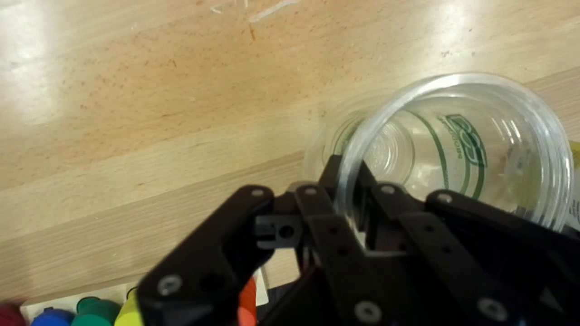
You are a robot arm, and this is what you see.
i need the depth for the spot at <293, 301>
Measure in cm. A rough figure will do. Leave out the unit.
8

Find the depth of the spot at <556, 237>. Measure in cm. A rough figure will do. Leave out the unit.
10

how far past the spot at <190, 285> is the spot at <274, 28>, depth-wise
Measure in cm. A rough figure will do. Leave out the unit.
19

